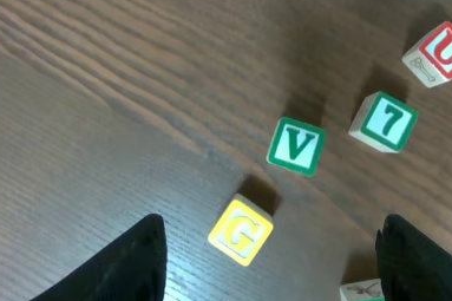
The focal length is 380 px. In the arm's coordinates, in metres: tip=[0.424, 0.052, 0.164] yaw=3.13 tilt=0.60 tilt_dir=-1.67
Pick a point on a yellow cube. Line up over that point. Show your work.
Yellow cube: at (241, 230)
Where the gripper would land: (251, 186)
Offset right in the picture ≈ -0.006 m
Offset up in the picture ≈ -0.024 m
Picture right, in the arm's axes = (cos(yaw), sin(yaw)) = (cos(3.13), sin(3.13)) = (-1.000, 0.012)
Picture up, in the arm's axes = (-sin(yaw), cos(yaw)) = (-0.012, -1.000)
Move = offset right × picture right + offset up × picture up = -0.006 × (-1.000, 0.012) + (-0.024) × (-0.012, -1.000) = (0.006, 0.024) m
Target = tip + move = (0.424, 0.052) + (0.006, 0.024) = (0.430, 0.076) m
Length of the move = √(0.006² + 0.024²) = 0.025 m
Lined up already (within 0.02 m)? 0.025 ≥ 0.02, so no
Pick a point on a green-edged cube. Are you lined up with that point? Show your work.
Green-edged cube: at (296, 146)
Where the gripper would land: (251, 186)
Offset right in the picture ≈ 0.028 m
Offset up in the picture ≈ 0.026 m
Picture right, in the arm's axes = (cos(yaw), sin(yaw)) = (cos(3.13), sin(3.13)) = (-1.000, 0.012)
Picture up, in the arm's axes = (-sin(yaw), cos(yaw)) = (-0.012, -1.000)
Move = offset right × picture right + offset up × picture up = 0.028 × (-1.000, 0.012) + 0.026 × (-0.012, -1.000) = (-0.028, -0.026) m
Target = tip + move = (0.424, 0.052) + (-0.028, -0.026) = (0.396, 0.026) m
Length of the move = √((-0.028)² + (-0.026)²) = 0.038 m
Lined up (within 0.02 m)? 0.038 ≥ 0.02, so no
